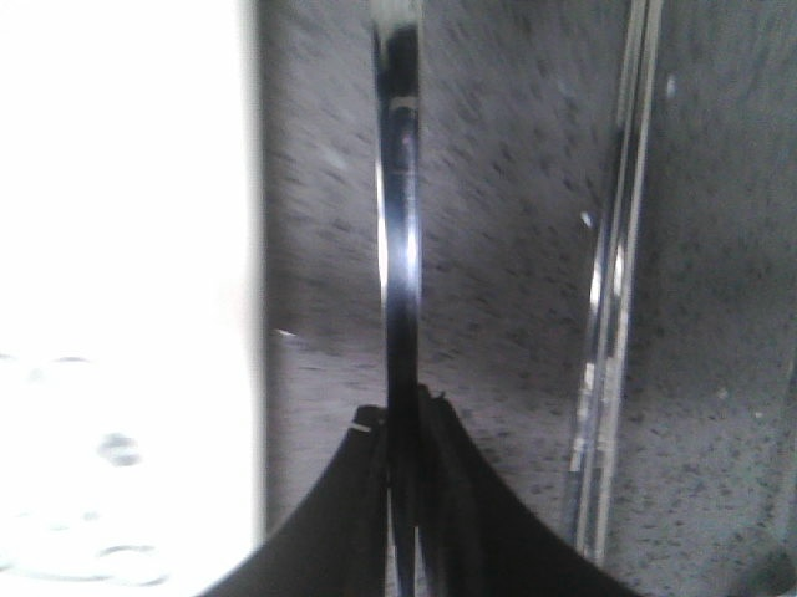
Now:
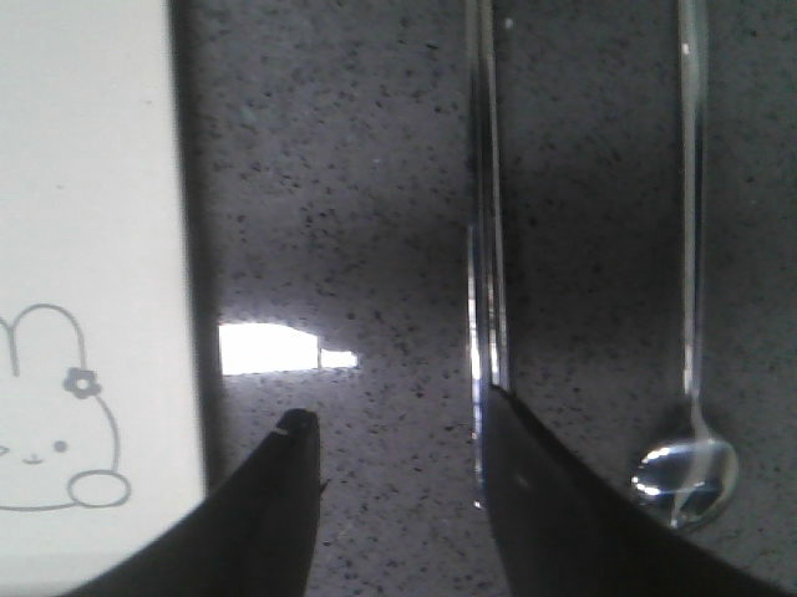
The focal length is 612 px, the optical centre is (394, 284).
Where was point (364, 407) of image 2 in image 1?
hidden
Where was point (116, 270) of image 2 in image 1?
[167, 327]
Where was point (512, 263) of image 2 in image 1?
[634, 376]
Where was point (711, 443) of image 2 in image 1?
out of view
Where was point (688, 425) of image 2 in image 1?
[790, 574]
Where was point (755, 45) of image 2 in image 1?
out of view
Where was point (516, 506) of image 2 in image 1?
on the gripper
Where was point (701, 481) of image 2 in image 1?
out of view
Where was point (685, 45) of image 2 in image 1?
out of view
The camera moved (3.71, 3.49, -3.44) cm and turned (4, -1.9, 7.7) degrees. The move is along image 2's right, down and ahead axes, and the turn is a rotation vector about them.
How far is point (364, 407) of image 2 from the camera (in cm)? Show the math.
In image 1: hidden, so can't triangulate
Depth ≈ 20.7 cm
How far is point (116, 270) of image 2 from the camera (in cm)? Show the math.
In image 1: (167, 327)
Lens distortion: small
Corrected for the turn = (167, 327) rotated by (-4, 1.9, -7.7) degrees = (198, 398)
Parallax in y = 398 - 270 = 128 px
Pixels from centre = 398 - 284 = 114 px
Depth = (focal length × move down - pixels from centre × move ahead) / parallax = (612 × 3.49 - 114 × (-3.44)) / 128 = (2135.88 - (-392.16)) / 128 = 2528.04 / 128 = 19.8 cm
